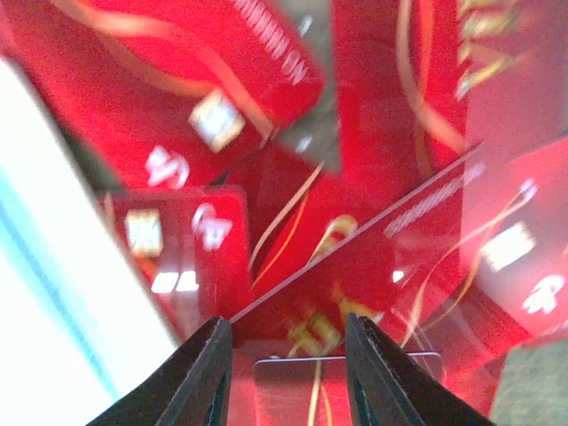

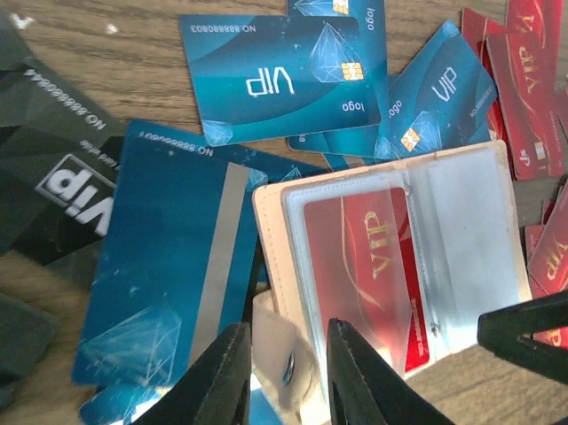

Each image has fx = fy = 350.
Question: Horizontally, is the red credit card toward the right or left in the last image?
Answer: right

